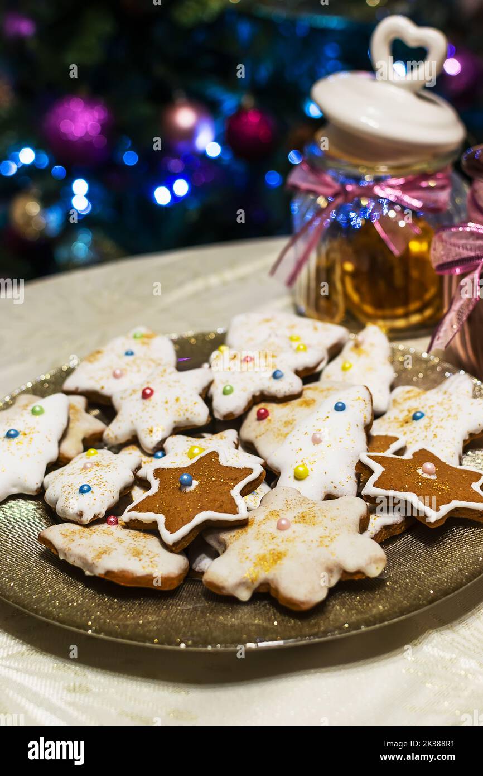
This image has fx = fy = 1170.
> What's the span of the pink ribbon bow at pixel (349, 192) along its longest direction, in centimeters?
about 12.2 cm
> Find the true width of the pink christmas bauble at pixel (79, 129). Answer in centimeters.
about 6.3 cm
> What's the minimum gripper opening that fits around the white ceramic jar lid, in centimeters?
about 9.3 cm
